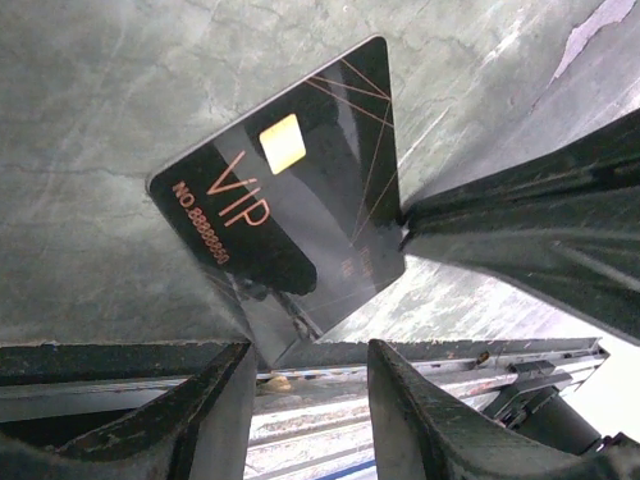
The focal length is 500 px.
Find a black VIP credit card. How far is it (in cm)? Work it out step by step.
Position in the image: (283, 204)
Endpoints: (209, 276), (394, 147)
Size in pixels = sqrt((394 - 209)^2 + (276 - 147)^2) = 226 px
Actual size: about 5.4 cm
Depth = focal length * actual size / size in pixels = 500 * 5.4 / 226 = 11.9 cm
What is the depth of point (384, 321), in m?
0.184
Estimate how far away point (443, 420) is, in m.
0.085
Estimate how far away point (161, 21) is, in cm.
7.2
